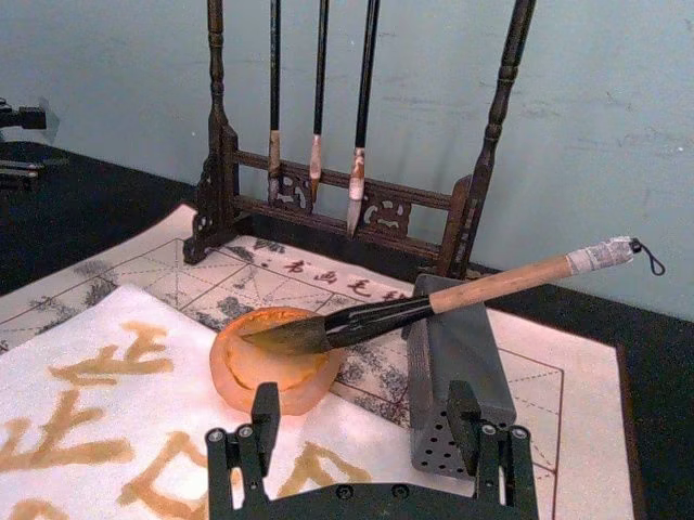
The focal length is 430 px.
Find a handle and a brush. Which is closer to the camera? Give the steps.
Handle: at (615, 251), depth ≈ 22.6 cm
Brush: at (352, 325), depth ≈ 28.5 cm
Compare the depths: 22.6 < 28.5
Closer to the camera: handle
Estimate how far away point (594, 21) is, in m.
0.350
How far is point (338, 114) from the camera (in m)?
0.489
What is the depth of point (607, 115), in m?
0.374
